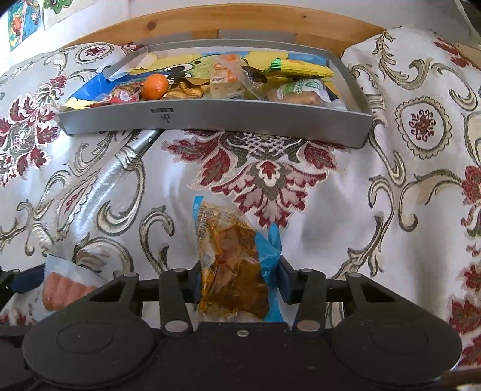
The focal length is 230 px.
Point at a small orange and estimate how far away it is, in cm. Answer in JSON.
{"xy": [156, 86], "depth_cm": 21.4}
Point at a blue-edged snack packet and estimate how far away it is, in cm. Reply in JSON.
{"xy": [239, 261], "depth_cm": 11.3}
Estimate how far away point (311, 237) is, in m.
0.16
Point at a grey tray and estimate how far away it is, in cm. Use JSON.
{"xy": [274, 118], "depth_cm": 17.5}
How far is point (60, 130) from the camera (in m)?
0.22
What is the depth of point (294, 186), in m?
0.16
